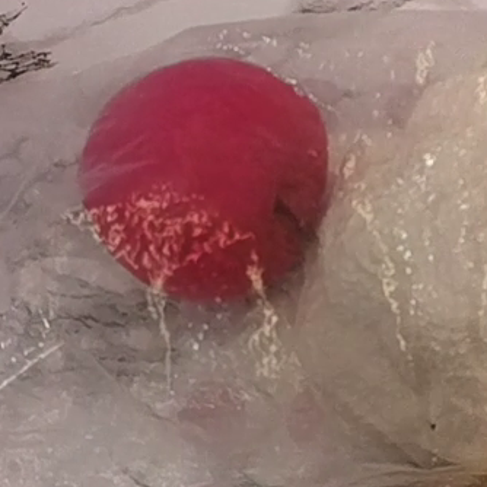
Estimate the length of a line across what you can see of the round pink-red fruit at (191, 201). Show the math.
True size ≈ 7.1 cm
Edges: (151, 286), (257, 66)
Size in pixels = √((257 - 151)² + (286 - 66)²) = 244 px
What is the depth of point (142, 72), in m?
0.22
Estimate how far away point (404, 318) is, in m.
0.12
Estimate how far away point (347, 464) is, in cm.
16.5
